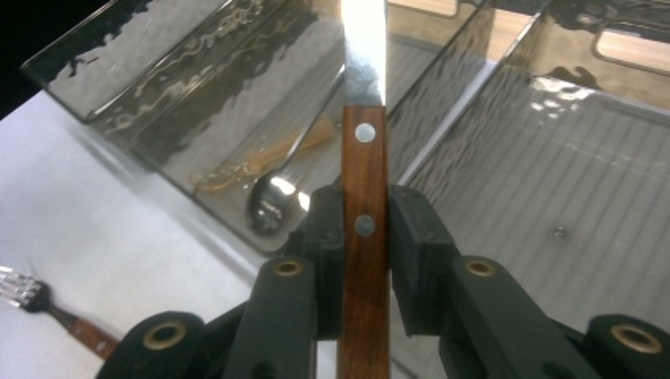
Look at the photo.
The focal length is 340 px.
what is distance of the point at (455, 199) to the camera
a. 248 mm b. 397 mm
a. 248 mm
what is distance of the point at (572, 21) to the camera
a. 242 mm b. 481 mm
a. 242 mm
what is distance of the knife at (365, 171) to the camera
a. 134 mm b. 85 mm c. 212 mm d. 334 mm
b. 85 mm
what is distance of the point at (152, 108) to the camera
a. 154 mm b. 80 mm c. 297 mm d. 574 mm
c. 297 mm
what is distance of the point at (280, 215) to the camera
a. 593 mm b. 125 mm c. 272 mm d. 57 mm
c. 272 mm
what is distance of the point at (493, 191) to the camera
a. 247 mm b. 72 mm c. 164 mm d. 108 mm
a. 247 mm
